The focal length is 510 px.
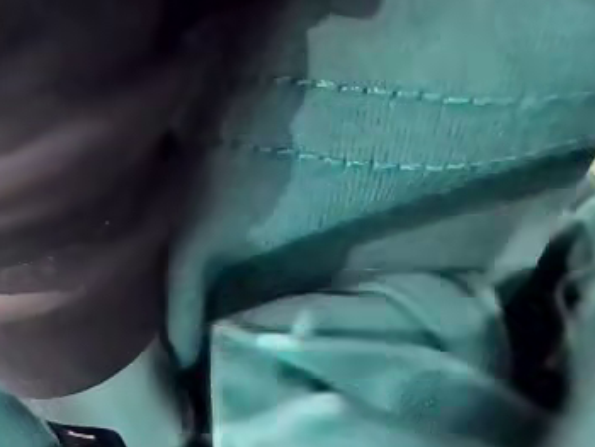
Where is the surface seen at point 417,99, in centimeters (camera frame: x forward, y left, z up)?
(6.2, -1.4, 1.4)

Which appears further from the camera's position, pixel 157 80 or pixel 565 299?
pixel 565 299

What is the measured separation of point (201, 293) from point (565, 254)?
5.8 centimetres

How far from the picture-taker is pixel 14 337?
58mm

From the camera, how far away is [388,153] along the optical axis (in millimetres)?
65

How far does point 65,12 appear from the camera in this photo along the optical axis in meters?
0.040

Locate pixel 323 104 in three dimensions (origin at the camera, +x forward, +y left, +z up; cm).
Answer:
(6.3, -0.3, 1.4)

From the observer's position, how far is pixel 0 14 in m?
0.037

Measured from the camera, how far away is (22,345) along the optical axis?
0.195 ft

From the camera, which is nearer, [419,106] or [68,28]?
[68,28]

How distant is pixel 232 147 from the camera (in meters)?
0.065

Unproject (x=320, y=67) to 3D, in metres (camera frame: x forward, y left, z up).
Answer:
(0.061, -0.003, 0.018)

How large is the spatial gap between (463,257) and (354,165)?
0.023m

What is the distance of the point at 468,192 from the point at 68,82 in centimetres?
5.0

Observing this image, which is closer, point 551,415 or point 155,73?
point 155,73

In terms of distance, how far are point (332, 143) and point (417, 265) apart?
0.023 metres

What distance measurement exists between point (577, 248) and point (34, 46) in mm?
80

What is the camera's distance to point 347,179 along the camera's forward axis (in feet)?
0.220

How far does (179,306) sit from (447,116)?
0.140ft

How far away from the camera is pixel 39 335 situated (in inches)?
2.34

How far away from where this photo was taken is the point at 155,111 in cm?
5.1
